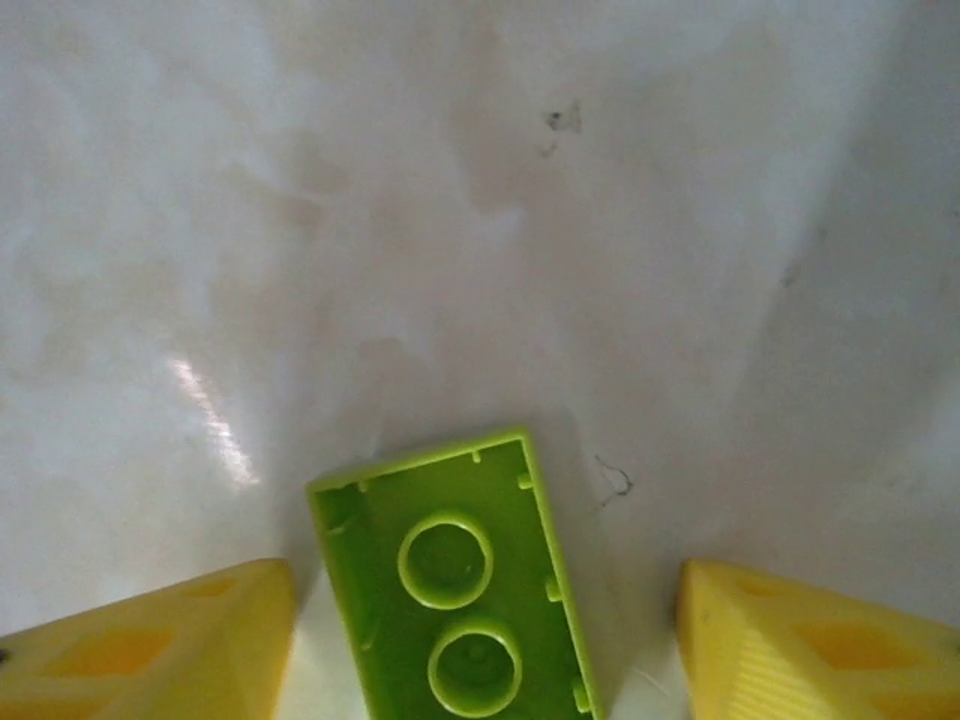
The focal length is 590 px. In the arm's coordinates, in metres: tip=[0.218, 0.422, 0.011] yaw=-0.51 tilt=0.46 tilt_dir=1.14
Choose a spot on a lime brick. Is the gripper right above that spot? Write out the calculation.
Lime brick: at (450, 599)
Spot straight below the gripper: (484, 589)
Gap right in the image ≈ -0.005 m
Gap up in the image ≈ 0.003 m
Image right, in the arm's axes = (cos(yaw), sin(yaw)) = (cos(-0.51), sin(-0.51)) = (0.873, -0.488)
Image up, in the arm's axes = (-sin(yaw), cos(yaw)) = (0.488, 0.873)
Move = gap right · image right + gap up · image up = -0.005 · (0.873, -0.488) + 0.003 · (0.488, 0.873) = (-0.003, 0.005) m
New position = tip + move = (0.218, 0.422) + (-0.003, 0.005) = (0.215, 0.427) m
Distance to move = √((-0.003)² + 0.005²) = 0.006 m
Lined up (within 0.02 m)? 0.006 < 0.02, so yes
